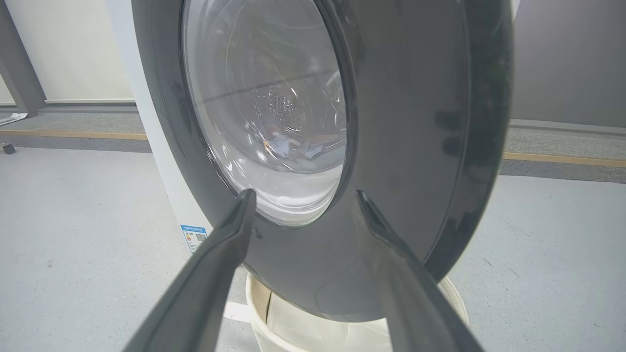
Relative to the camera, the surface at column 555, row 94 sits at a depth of 113.9 cm.
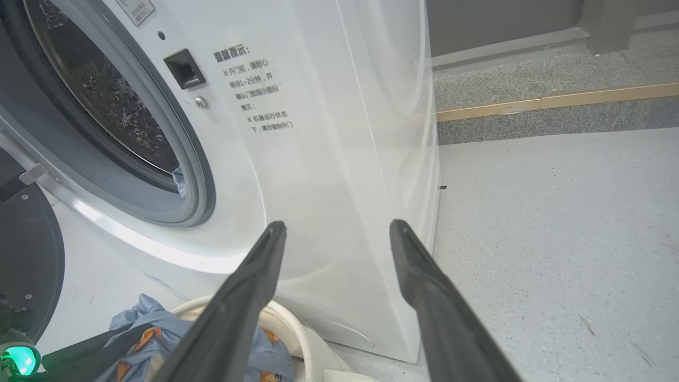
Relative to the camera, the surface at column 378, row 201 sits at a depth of 20.8 cm.
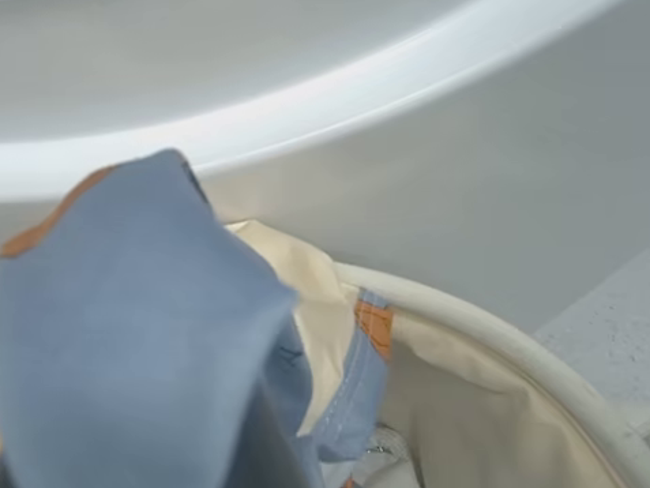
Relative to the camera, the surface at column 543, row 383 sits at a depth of 25.2 cm.
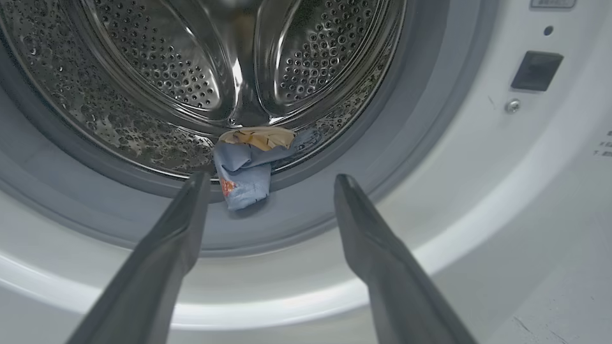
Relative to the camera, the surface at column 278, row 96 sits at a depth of 55.9 cm.
